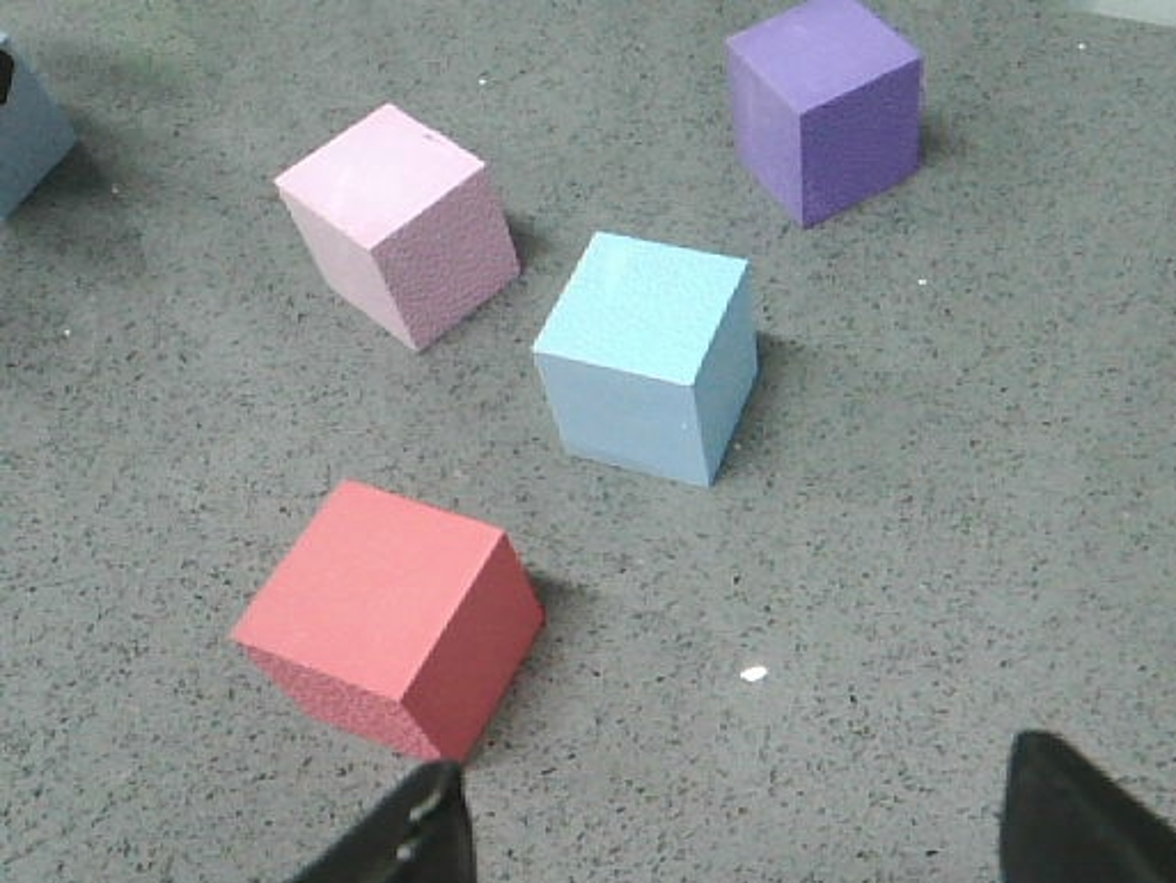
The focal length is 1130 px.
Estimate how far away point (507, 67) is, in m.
0.575
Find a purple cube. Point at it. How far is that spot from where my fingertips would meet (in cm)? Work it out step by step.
Where the fingertips would meet: pixel (755, 834), depth ≈ 11.7 cm
Purple cube: pixel (821, 79), depth ≈ 45.6 cm
Ahead = object depth - fingertip depth = 45.6 - 11.7 = 33.9 cm
Right of the fingertips ≈ 3.5 cm
Down from the fingertips ≈ -21.1 cm
Straight-line distance = √(ahead² + right² + down²) = √(33.9² + 3.5² + (-21.1)²) = 40.1 cm
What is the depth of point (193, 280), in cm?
50.7
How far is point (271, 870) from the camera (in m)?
0.360
